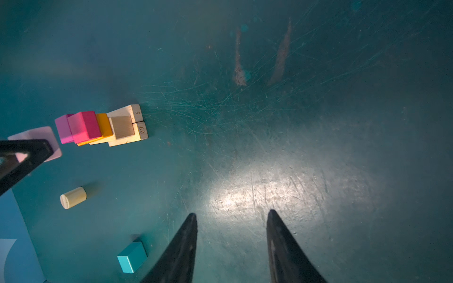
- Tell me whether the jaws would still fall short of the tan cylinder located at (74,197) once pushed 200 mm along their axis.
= Nope
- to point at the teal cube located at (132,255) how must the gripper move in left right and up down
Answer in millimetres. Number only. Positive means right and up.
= [-163, -218]
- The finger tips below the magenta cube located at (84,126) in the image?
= Yep
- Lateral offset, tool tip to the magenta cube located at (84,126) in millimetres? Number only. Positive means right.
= -160
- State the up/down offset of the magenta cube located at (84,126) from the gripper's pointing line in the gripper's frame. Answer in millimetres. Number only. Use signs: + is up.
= +11
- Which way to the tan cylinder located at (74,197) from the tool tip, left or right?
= left
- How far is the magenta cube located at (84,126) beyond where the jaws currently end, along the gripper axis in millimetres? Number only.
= 102
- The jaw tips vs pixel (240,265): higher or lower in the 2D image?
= Higher
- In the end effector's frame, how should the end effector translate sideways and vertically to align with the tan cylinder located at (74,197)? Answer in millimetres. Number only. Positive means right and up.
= [-308, -170]
